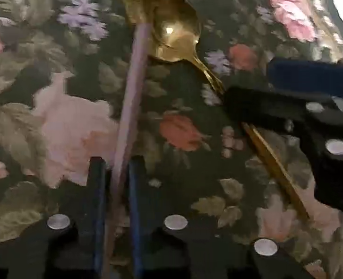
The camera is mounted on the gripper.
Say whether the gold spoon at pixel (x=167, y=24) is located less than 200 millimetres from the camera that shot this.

yep

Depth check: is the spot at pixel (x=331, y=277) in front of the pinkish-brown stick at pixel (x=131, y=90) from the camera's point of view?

nope

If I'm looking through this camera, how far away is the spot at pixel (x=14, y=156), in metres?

approx. 0.113 metres

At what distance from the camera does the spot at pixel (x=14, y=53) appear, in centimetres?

approx. 11.6 centimetres

